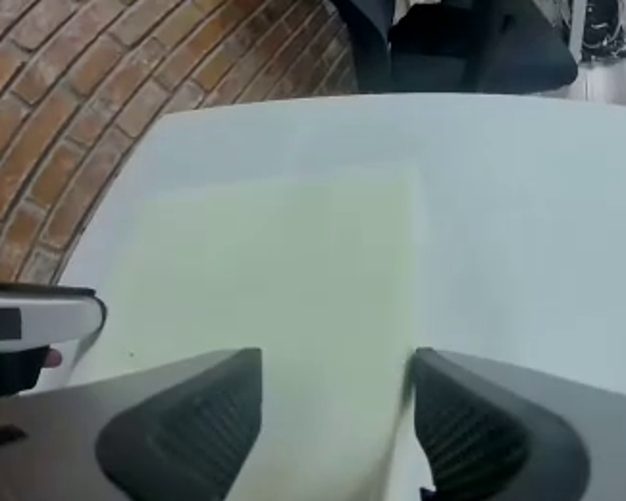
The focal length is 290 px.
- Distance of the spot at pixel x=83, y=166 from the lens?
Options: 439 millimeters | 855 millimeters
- 439 millimeters
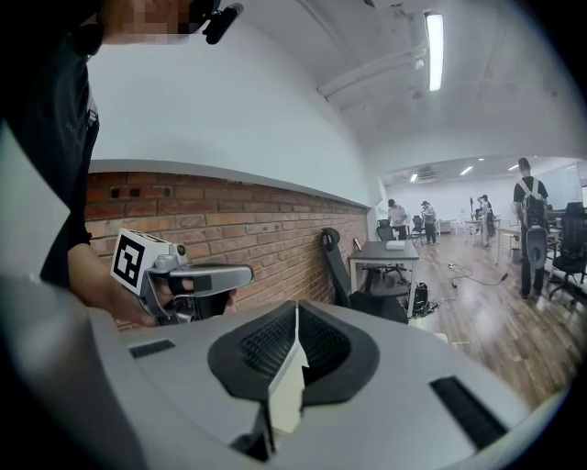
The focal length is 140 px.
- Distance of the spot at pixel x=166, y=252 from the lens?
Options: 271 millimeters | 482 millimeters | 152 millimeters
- 152 millimeters
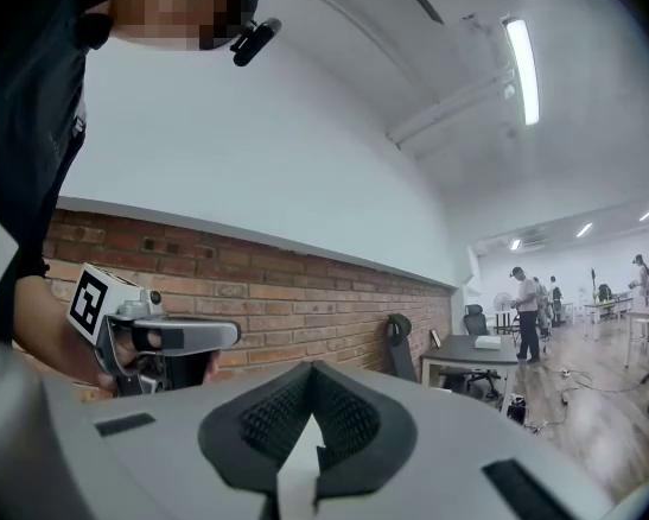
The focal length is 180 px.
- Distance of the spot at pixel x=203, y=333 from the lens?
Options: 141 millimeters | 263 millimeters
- 141 millimeters
